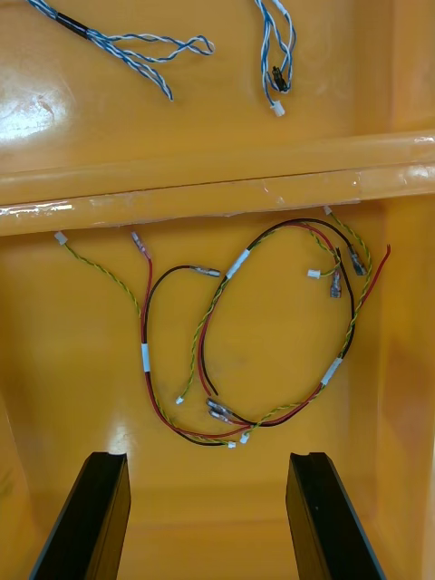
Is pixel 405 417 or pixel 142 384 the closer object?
pixel 405 417

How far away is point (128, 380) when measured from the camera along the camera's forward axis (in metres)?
0.28

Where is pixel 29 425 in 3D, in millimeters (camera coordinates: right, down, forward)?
(-149, 112, 294)

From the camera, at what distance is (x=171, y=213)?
183 mm

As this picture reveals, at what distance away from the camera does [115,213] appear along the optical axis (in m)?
0.18

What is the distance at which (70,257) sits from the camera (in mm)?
255

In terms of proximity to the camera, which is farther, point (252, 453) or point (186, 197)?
point (252, 453)

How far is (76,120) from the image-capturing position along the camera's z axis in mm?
230

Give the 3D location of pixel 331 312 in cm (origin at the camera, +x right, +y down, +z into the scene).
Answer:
(8.9, 1.6, 26.1)

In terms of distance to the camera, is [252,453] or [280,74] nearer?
[280,74]

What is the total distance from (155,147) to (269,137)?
7.4 cm

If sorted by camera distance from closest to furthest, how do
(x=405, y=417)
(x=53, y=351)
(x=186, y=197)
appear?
(x=186, y=197) → (x=405, y=417) → (x=53, y=351)

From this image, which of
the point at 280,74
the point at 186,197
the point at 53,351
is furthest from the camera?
the point at 53,351

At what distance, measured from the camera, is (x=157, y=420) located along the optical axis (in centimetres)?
28.8

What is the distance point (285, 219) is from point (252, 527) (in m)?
0.27

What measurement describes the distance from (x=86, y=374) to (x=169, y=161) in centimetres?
18.2

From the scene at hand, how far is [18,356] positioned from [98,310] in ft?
0.25

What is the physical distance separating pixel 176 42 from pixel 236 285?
0.522ft

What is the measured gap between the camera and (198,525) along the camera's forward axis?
314mm

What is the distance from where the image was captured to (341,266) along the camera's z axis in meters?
0.25

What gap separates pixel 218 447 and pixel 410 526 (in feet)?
0.48

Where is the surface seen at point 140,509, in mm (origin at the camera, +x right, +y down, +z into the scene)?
(-61, 194, 313)

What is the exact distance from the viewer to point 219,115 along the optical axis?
22.7 centimetres
